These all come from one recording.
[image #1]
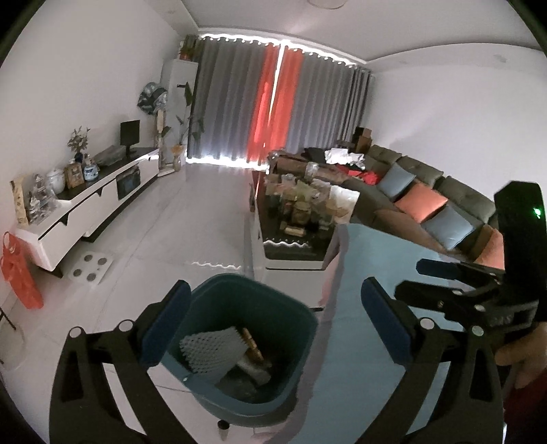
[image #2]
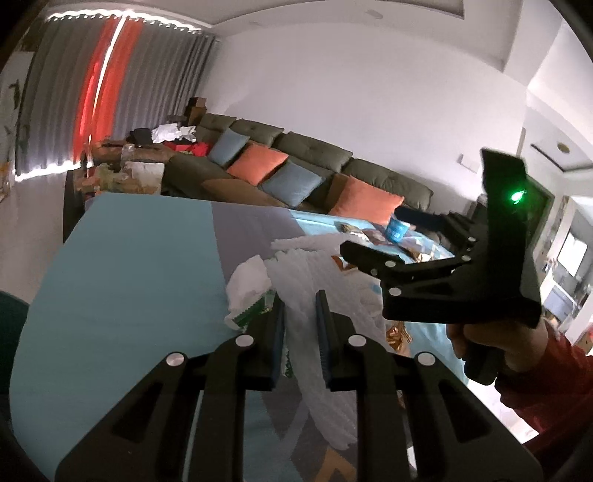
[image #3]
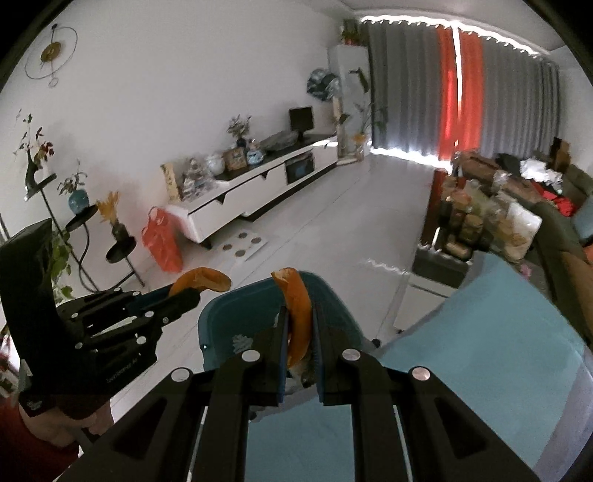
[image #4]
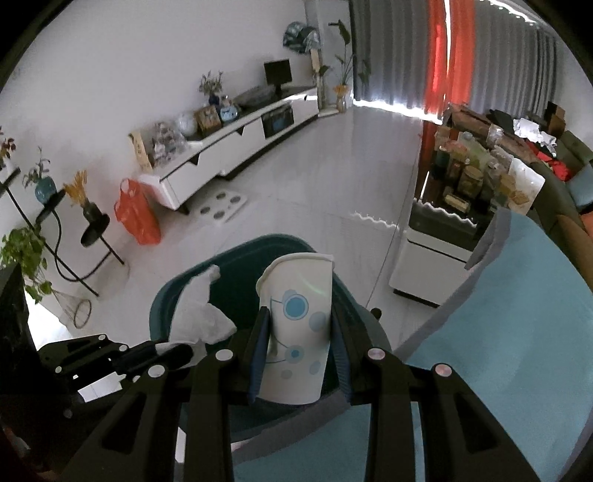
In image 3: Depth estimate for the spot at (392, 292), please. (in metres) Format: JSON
{"result_m": 1.16}
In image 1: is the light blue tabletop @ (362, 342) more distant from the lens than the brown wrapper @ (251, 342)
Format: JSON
{"result": false}
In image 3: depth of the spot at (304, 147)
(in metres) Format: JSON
{"result_m": 2.11}
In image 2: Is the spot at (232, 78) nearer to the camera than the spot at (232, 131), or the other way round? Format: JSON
{"result": "spot at (232, 131)"}
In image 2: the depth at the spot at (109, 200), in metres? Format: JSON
{"result_m": 0.27}
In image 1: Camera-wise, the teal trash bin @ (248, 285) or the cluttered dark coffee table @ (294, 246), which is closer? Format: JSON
{"result": "teal trash bin"}
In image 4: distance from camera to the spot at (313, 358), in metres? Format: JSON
{"result_m": 0.10}
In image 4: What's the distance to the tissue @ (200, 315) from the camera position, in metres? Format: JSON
{"result_m": 0.15}
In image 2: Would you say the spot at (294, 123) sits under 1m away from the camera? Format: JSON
{"result": false}
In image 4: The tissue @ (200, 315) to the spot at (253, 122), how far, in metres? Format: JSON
{"result_m": 1.83}
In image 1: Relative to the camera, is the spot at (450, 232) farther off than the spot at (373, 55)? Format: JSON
{"result": false}
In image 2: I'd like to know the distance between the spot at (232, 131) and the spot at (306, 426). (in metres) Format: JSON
{"result_m": 2.52}
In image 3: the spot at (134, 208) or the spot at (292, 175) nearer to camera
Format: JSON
{"result": "spot at (134, 208)"}
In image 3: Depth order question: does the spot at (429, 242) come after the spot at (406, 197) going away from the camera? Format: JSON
{"result": false}
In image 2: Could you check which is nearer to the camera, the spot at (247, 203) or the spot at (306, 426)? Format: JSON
{"result": "spot at (306, 426)"}
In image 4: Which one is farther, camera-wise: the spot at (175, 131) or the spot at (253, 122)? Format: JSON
{"result": "spot at (253, 122)"}
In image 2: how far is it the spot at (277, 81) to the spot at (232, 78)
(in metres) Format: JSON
{"result_m": 0.97}
